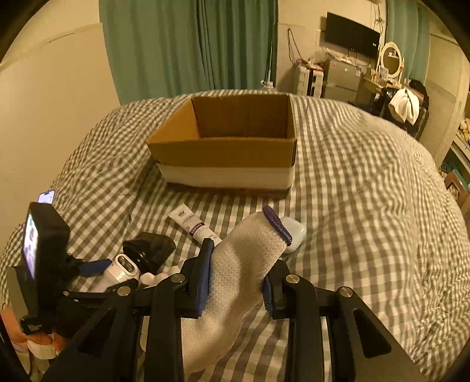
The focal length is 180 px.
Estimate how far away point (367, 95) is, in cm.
145.4
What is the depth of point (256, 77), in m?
1.946
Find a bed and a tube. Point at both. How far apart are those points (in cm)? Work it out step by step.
Bed: at (367, 206), depth ≈ 20.8 cm
Tube: at (194, 226), depth ≈ 24.9 cm
Difference in the image plane ≈ 24.8 cm
Depth difference = 24.9 - 20.8 = 4.1 cm
Distance = √(difference in the image plane² + depth difference²) = √(24.8² + 4.1²) = 25.1 cm
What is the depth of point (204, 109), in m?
0.371
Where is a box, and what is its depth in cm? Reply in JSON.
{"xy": [223, 147], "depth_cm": 22.5}
